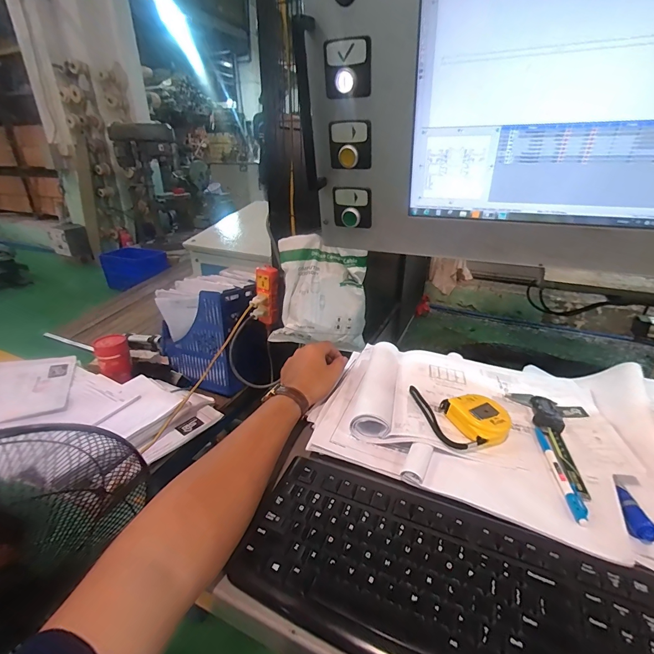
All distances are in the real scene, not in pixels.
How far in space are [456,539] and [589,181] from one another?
422 mm

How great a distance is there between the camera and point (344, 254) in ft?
2.69

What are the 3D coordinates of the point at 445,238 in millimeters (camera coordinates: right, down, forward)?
(175, -131, 521)

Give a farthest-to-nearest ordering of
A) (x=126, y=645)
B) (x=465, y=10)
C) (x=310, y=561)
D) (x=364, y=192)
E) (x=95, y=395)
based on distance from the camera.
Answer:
(x=95, y=395), (x=364, y=192), (x=465, y=10), (x=310, y=561), (x=126, y=645)

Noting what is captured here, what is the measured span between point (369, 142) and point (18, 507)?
691 mm

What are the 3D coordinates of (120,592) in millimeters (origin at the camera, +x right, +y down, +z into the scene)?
(-157, 201, 268)

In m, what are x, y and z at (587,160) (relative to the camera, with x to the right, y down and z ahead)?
(0.295, -0.189, 0.401)

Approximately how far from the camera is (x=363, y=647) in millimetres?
285

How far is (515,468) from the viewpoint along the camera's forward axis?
0.41 m

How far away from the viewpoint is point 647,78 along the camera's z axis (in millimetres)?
358

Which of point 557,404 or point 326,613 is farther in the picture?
point 557,404

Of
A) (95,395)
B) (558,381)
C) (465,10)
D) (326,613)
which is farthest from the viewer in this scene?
(95,395)

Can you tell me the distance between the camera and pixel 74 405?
985 millimetres

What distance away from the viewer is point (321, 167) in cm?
51.6

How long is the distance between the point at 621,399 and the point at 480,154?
397mm

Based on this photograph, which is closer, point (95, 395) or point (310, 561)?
point (310, 561)

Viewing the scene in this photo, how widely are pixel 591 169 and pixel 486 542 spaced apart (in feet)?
1.38

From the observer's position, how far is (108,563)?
0.29m

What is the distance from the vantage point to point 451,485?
39.7 cm

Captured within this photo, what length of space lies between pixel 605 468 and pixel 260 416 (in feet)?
1.36

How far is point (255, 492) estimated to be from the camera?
15.72 inches

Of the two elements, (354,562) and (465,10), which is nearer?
(354,562)

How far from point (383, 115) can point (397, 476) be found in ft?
1.46
